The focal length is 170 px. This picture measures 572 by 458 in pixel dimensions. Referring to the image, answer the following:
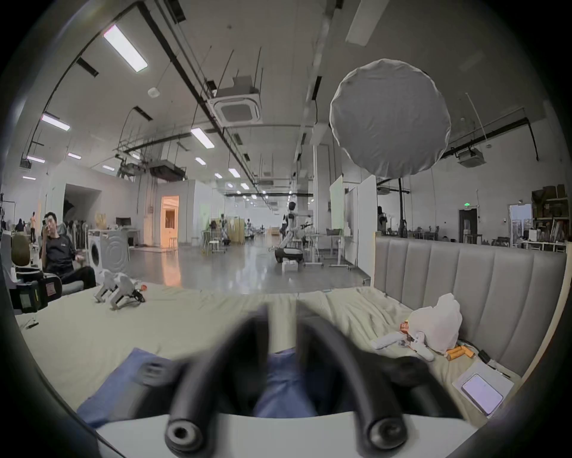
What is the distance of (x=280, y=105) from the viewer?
4.647 meters

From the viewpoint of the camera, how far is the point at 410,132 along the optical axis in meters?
0.770

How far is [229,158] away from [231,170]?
0.606m

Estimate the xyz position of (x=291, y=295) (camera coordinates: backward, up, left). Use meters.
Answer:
(-0.986, -0.405, -0.034)

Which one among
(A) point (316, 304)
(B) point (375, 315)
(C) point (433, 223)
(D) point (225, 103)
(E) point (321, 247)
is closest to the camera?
(B) point (375, 315)

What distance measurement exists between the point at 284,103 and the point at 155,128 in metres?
4.814

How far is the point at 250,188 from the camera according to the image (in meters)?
7.810

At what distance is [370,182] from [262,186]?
5949 millimetres

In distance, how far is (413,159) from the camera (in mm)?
872

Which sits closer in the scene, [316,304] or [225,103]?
[316,304]

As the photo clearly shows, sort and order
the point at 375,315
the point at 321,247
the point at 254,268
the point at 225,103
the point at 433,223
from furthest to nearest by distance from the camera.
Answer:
the point at 433,223
the point at 321,247
the point at 254,268
the point at 225,103
the point at 375,315

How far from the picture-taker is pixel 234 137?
640.4 centimetres

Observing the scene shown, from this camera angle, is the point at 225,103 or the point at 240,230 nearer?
the point at 225,103

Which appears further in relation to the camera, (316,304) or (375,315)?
(316,304)

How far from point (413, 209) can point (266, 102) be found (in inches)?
329.87

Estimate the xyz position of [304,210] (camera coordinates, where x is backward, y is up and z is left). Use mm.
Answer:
(-7374, 823, -809)

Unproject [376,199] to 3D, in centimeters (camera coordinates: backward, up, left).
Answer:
(-242.0, 48.1, -142.6)

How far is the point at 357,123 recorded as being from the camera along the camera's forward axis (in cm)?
91.0

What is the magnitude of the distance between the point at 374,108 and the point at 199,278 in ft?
11.282

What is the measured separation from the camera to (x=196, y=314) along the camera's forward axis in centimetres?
67.7

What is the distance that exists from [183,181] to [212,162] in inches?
65.52

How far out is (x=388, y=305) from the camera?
721 millimetres

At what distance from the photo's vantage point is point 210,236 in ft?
20.376
